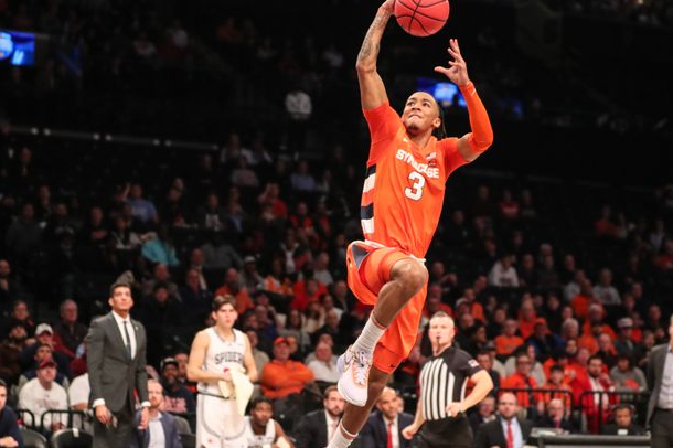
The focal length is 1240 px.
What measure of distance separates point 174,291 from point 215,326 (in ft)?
13.5

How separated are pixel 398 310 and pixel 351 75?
18463 millimetres

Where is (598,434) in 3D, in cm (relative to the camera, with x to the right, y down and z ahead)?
(332, 266, 1567)

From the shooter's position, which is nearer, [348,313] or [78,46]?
[348,313]

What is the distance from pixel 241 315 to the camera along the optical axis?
16.6 meters

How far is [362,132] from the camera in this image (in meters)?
24.0

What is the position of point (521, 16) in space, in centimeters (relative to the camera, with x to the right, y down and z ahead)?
(472, -531, 3175)

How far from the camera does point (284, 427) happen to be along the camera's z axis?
46.7 feet

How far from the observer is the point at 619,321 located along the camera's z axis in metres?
19.5

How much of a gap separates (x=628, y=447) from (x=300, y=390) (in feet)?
12.8

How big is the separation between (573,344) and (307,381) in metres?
4.52

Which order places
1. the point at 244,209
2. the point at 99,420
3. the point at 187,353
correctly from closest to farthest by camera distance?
the point at 99,420 < the point at 187,353 < the point at 244,209

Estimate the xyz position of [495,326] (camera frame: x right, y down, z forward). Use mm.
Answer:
(2381, 1524, 18500)

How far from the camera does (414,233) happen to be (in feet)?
26.6

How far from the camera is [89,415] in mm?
12949

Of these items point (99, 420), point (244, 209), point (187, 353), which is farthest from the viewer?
point (244, 209)

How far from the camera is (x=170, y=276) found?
17.9m

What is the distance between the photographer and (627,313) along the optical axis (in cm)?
2063

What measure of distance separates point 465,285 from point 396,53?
844 centimetres

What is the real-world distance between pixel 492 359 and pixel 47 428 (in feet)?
18.6

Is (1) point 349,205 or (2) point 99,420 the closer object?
(2) point 99,420

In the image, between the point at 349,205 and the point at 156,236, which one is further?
the point at 349,205

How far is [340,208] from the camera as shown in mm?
21209
